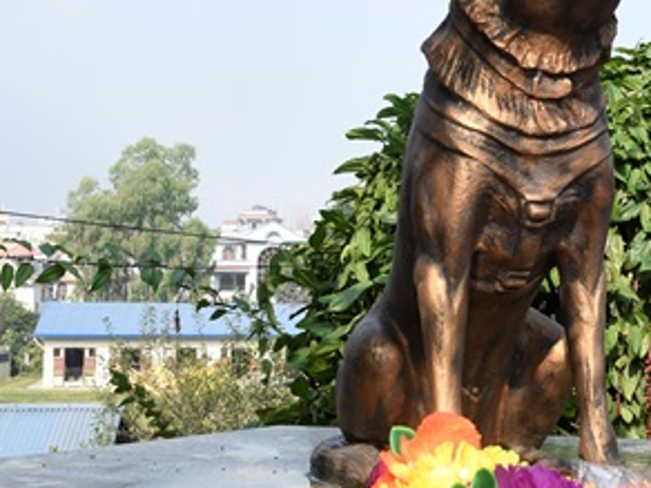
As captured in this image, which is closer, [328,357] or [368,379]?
[368,379]

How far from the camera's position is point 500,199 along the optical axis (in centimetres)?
338

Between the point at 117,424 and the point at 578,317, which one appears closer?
the point at 578,317

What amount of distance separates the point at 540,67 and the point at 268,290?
3.31 metres

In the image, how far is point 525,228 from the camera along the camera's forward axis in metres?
3.41

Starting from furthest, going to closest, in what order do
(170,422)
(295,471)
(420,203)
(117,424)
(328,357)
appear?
1. (117,424)
2. (170,422)
3. (328,357)
4. (295,471)
5. (420,203)

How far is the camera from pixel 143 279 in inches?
260

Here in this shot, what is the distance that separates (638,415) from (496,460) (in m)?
2.74

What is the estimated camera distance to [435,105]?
3.42m

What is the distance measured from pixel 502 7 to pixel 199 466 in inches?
59.9

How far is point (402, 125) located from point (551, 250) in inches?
89.3

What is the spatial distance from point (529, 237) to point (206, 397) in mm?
4998

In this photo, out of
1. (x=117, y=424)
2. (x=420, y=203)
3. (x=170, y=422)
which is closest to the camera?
(x=420, y=203)

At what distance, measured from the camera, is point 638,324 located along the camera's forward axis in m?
5.38

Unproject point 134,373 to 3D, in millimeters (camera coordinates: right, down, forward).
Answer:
(-1088, 742, 9359)

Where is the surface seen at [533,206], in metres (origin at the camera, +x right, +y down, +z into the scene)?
(0.45, -0.08, 3.37)

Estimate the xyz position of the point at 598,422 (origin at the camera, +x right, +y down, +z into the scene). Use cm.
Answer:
(62, 41, 359)

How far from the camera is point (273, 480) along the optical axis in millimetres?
3904

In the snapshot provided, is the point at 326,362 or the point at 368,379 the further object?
the point at 326,362

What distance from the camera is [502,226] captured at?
3.42 m

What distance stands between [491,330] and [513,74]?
0.63 metres

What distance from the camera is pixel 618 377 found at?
543 cm

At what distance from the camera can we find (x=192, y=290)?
7.14 m
